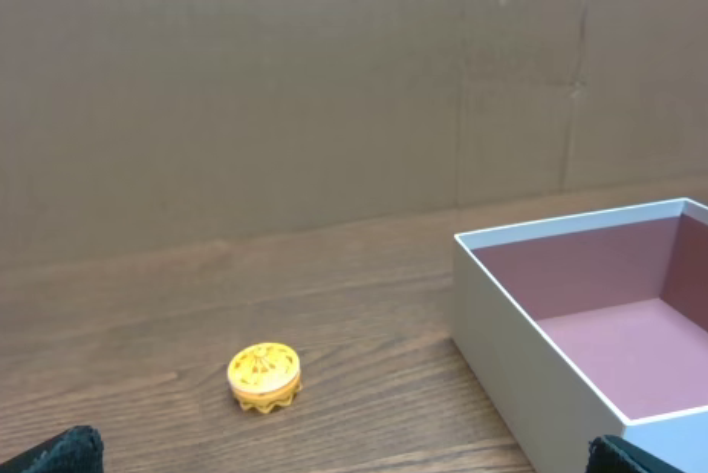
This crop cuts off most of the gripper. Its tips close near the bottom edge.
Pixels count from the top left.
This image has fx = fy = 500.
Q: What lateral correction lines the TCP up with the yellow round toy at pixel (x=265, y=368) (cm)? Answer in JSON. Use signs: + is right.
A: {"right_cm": -5.7}
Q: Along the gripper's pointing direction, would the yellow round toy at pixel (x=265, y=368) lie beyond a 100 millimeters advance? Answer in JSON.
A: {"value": true}
